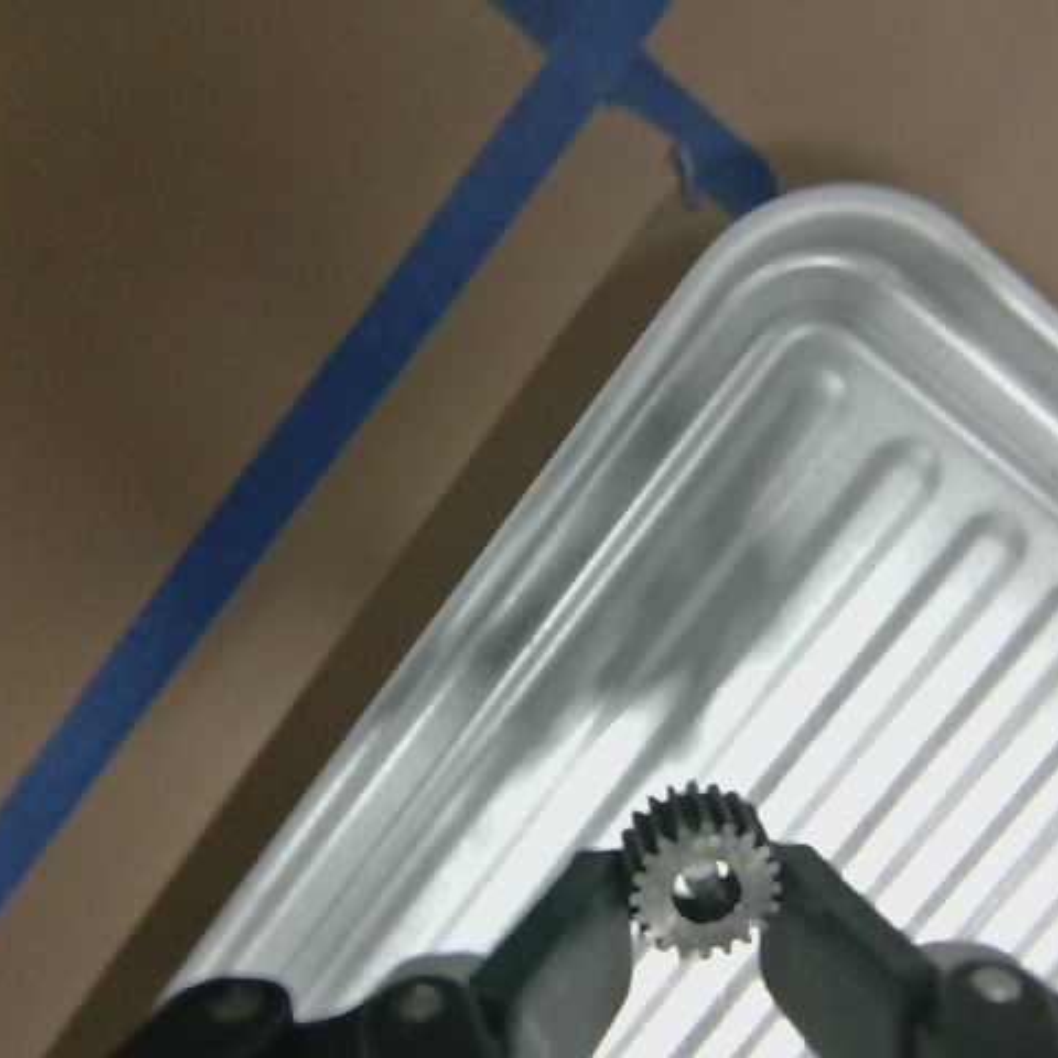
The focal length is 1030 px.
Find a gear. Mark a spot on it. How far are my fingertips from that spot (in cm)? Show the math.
Where the fingertips would meet: at (690, 898), depth ≈ 16.0 cm
Gear: at (702, 865), depth ≈ 13.6 cm
Forward = object depth - fingertip depth = 13.6 - 16.0 = -2.4 cm
Right of the fingertips ≈ 0.0 cm
Down from the fingertips ≈ -1.3 cm
Total distance = sqrt(forward^2 + right^2 + down^2) = sqrt((-2.4)^2 + 0.0^2 + (-1.3)^2) = 2.7 cm
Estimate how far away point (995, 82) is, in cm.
16.2
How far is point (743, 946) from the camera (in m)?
0.184
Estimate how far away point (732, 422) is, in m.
0.165
